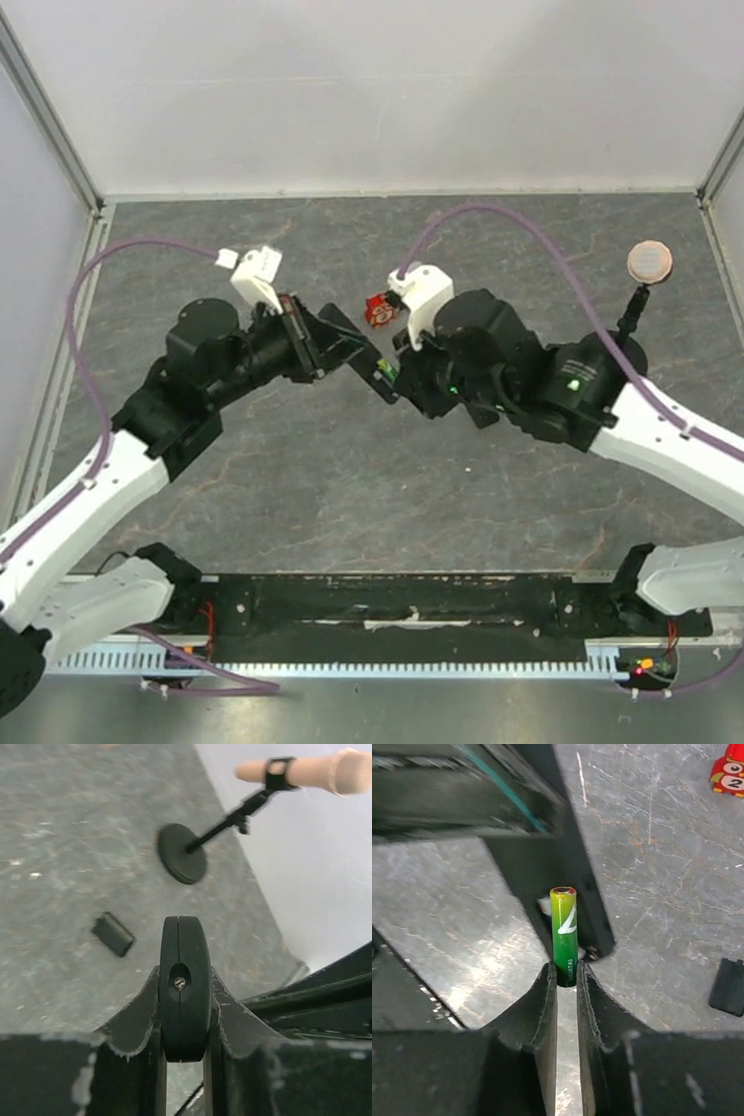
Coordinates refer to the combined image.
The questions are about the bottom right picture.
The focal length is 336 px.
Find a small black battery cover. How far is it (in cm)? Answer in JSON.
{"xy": [733, 986], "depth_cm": 36.5}
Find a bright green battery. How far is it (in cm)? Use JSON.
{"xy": [563, 930], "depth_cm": 13.1}
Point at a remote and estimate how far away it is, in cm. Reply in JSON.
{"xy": [573, 876], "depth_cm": 14.3}
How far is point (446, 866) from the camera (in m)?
0.419
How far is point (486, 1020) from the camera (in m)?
0.400
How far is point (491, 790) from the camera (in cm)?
10.9
